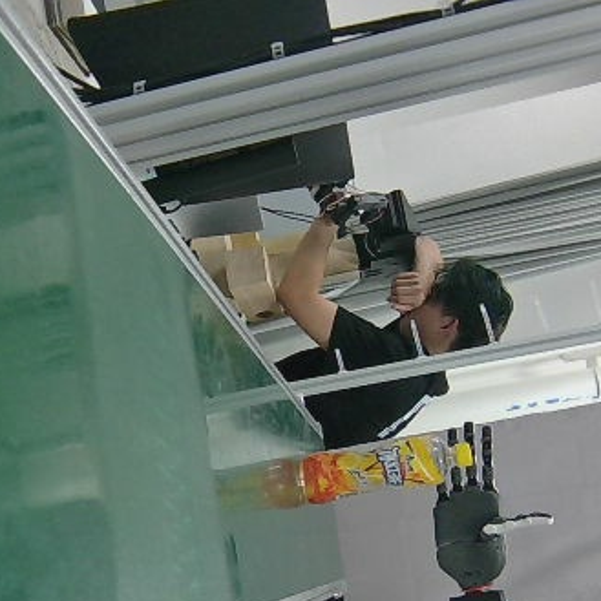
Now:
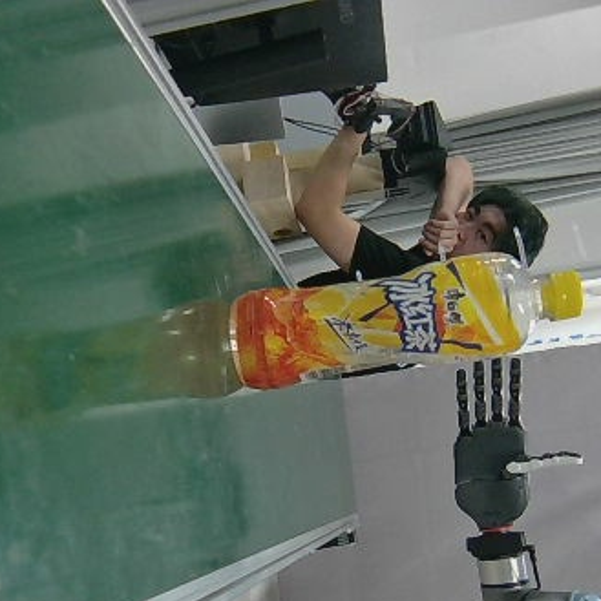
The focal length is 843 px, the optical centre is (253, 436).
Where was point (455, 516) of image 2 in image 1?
[438, 577]
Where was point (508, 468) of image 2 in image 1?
[485, 530]
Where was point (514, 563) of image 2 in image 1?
out of view
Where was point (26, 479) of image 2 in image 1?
[70, 543]
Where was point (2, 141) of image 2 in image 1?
[47, 294]
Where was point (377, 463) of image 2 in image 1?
[362, 530]
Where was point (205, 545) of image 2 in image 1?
out of view
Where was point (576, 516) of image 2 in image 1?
[554, 574]
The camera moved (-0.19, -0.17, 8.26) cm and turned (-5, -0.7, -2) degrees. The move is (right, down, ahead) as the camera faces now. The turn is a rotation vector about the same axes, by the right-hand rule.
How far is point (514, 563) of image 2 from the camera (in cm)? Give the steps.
Same point in image 1: out of view, so can't triangulate
Estimated depth ≈ 127.2 cm
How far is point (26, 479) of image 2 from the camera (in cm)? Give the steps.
Same point in image 1: (70, 543)
Lens distortion: small
Without the rotation = (70, 543) rotated by (5, 0.7, 2) degrees = (80, 463)
Disparity in x = 80 - 26 = 54 px
Pixels from centre = 80 - 253 = -173 px
Depth = (focal length · move right - pixels from centre · move ahead) / disparity = (843 · (-0.19) - (-173) · 8.26) / 54 = (-160.17 - (-1428.98)) / 54 = 1268.81 / 54 = 23.5 cm
